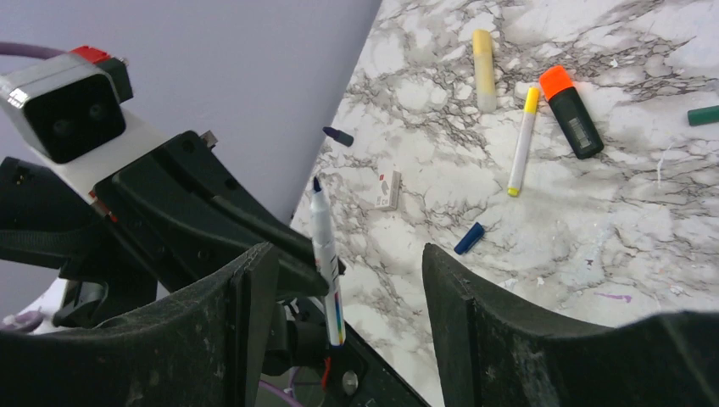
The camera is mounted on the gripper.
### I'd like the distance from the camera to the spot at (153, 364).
From where the picture was taken, the spot at (153, 364) is about 0.060 m away.

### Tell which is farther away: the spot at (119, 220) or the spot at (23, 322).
From the camera's viewpoint, the farther of the spot at (119, 220) and the spot at (23, 322) is the spot at (23, 322).

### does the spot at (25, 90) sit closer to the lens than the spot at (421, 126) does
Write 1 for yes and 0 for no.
1

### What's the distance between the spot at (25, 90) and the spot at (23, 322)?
The 3D distance between the spot at (25, 90) and the spot at (23, 322) comes to 0.275 m.

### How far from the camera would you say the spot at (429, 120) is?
The distance from the camera to the spot at (429, 120) is 0.521 m.

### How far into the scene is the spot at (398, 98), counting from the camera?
The range from the camera to the spot at (398, 98) is 0.587 m.

